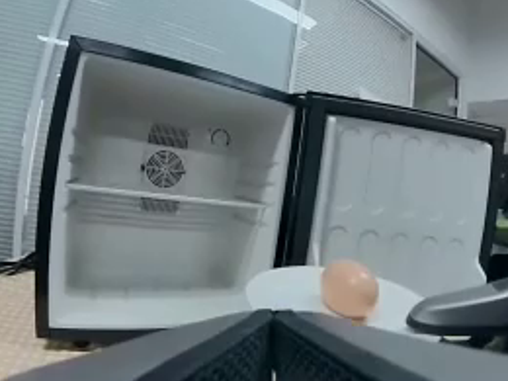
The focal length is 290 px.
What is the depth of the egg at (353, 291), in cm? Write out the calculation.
Physical span: about 4.2 cm
Edges: (321, 291), (378, 291)
Apparent span = 378 - 321 = 57 px
Distance = focal length * physical span / apparent span = 290 * 4.2 / 57 = 21.4 cm
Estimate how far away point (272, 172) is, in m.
0.570
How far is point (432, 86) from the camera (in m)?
2.511
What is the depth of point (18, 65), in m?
0.884
